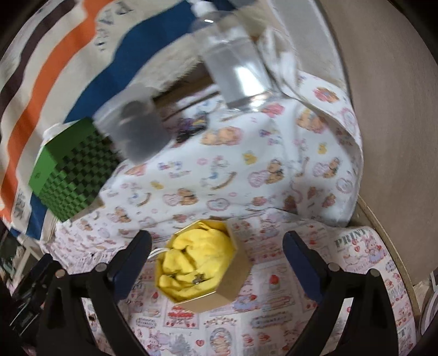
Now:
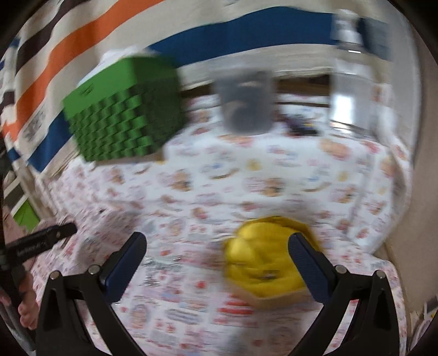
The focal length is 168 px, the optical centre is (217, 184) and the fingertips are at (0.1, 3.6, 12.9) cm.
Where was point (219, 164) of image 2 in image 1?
[135, 194]
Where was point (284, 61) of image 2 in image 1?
[157, 75]
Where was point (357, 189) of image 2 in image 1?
[282, 162]
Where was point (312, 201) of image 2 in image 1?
[232, 195]
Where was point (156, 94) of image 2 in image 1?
[78, 157]
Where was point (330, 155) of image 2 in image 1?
[220, 145]
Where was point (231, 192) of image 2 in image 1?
[158, 211]
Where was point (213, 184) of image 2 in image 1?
[142, 210]
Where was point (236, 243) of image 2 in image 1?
[167, 256]
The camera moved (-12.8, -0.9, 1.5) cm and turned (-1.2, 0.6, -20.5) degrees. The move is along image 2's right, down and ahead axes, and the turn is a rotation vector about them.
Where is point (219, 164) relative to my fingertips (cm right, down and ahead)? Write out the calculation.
In image 1: (135, 194)
Lens distortion: too large to triangulate
Depth ≈ 22.2 cm
Right of the camera = (x − centre x) × depth / focal length = (219 − 217) × 22.2 / 168 = 0.3 cm
Down from the camera = (y − centre y) × depth / focal length = (164 − 184) × 22.2 / 168 = -2.6 cm
Offset = (right, down, depth) − fingertips = (0.3, -2.6, 22.2) − (0.1, 3.6, 12.9) = (0.2, -6.2, 9.3) cm
Is that point where the fingertips would close? no
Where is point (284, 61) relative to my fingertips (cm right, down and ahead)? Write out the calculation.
In image 1: (157, 75)
Lens distortion: too large to triangulate
Depth ≈ 18.5 cm
Right of the camera ≈ 9.8 cm
Down from the camera ≈ -18.2 cm
Offset = (right, down, depth) − fingertips = (9.8, -18.2, 18.5) − (0.1, 3.6, 12.9) = (9.7, -21.8, 5.6) cm
Is that point where the fingertips would close? no
